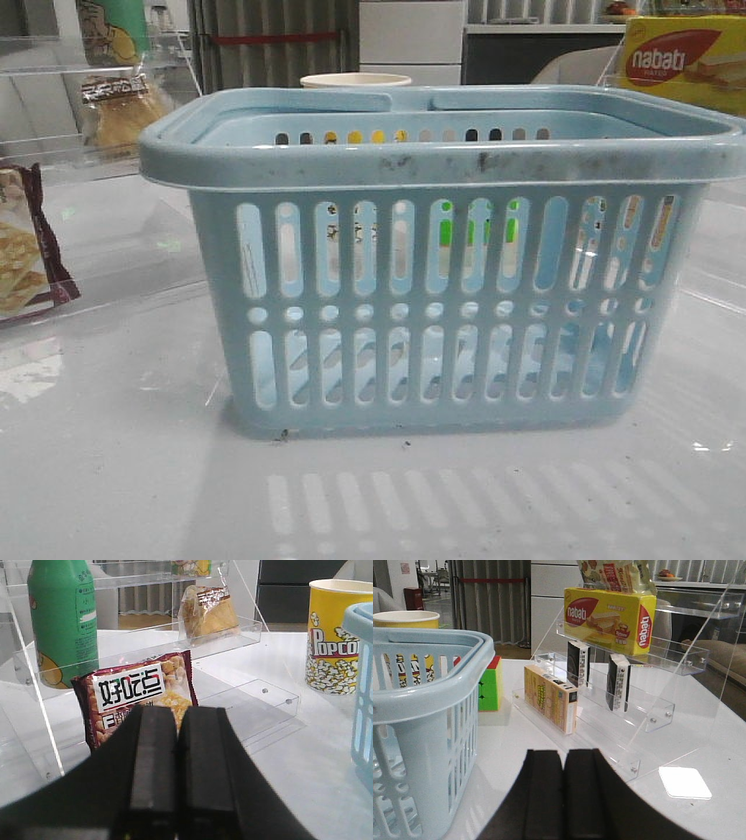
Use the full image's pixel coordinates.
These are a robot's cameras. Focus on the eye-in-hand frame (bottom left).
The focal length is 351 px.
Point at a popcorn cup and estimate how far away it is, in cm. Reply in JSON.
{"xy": [337, 635], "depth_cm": 55.7}
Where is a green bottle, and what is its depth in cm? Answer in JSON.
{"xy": [60, 602], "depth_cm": 34.9}
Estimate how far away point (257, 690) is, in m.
0.611
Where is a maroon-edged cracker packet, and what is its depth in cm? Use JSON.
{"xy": [139, 692], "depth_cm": 37.4}
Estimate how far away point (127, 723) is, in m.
0.104
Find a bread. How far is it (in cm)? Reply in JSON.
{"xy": [209, 613], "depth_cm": 49.5}
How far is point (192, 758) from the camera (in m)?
0.086
